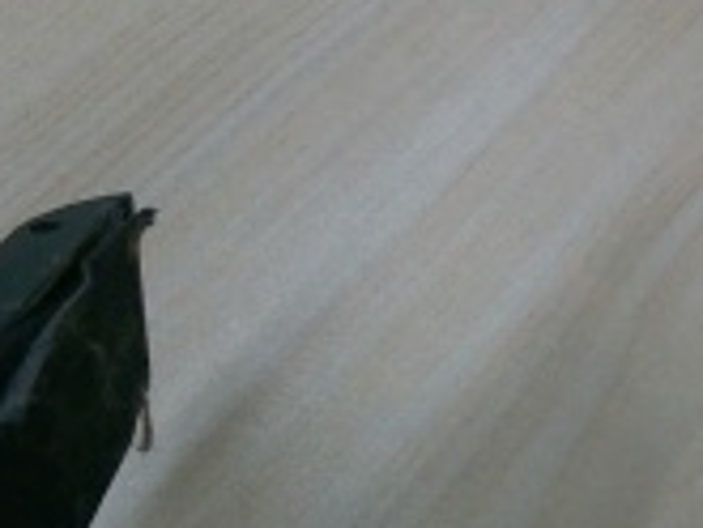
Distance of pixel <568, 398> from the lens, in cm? 12.6 cm
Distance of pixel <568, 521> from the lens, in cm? 12.1 cm
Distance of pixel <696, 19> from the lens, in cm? 15.0 cm
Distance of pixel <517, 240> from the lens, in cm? 13.5 cm
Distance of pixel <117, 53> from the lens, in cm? 14.7 cm
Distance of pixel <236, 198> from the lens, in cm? 13.7 cm
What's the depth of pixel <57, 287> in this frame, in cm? 8.2 cm
